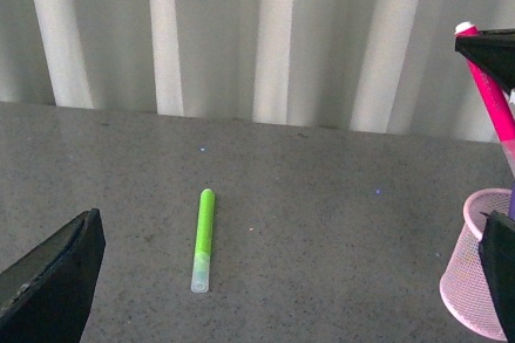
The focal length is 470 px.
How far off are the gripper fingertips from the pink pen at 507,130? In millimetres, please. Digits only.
300
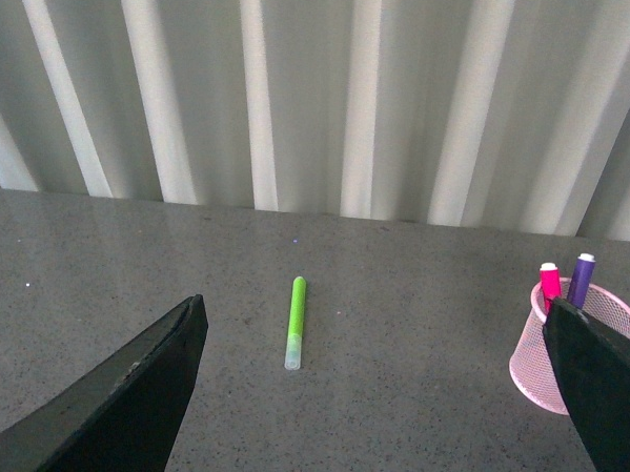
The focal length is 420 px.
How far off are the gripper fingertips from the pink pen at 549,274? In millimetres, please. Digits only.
302
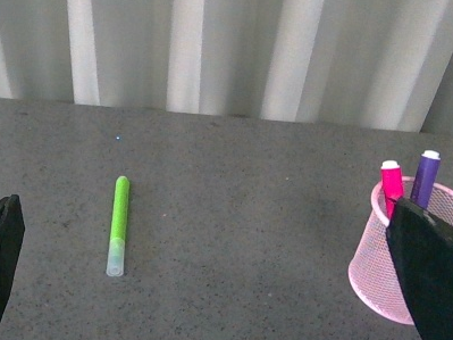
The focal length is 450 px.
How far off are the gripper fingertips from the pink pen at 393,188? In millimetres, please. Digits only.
311
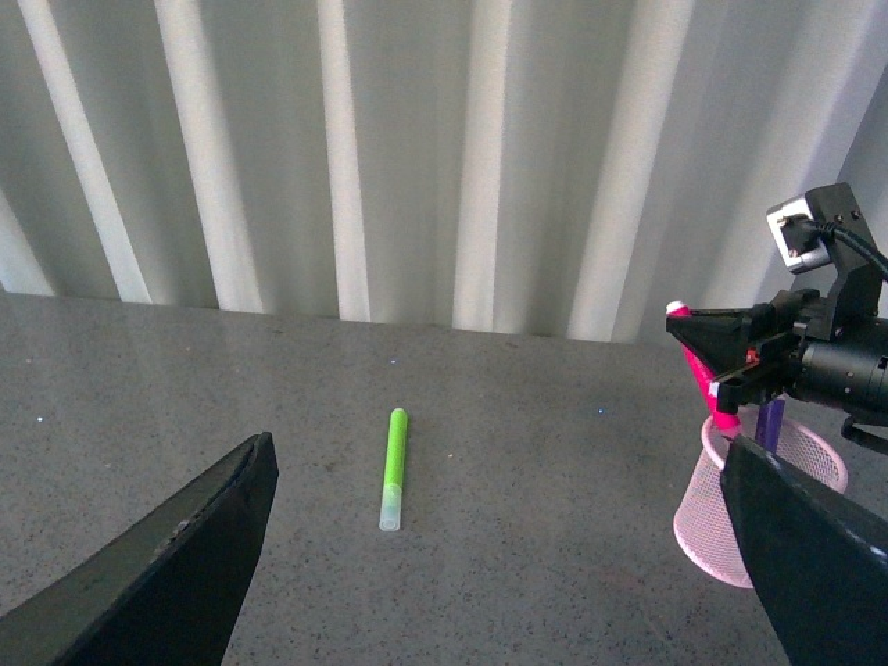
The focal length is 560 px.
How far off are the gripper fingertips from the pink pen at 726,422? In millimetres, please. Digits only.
296
